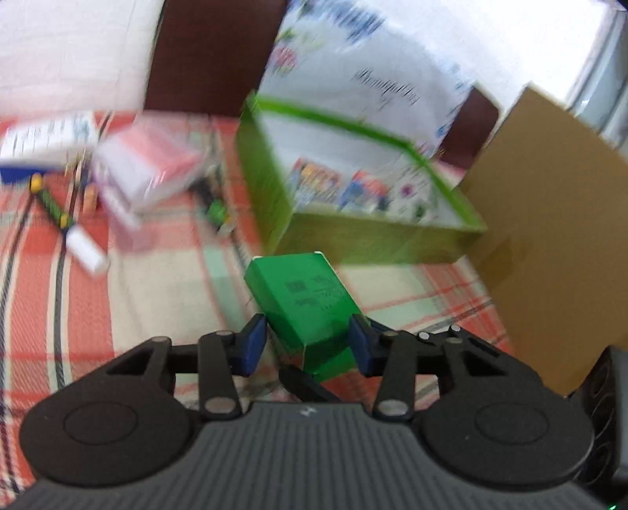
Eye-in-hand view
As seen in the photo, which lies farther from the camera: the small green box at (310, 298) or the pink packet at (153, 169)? the pink packet
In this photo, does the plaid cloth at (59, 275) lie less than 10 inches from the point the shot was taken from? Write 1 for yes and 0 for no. 1
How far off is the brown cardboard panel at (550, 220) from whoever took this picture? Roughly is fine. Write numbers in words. ten inches
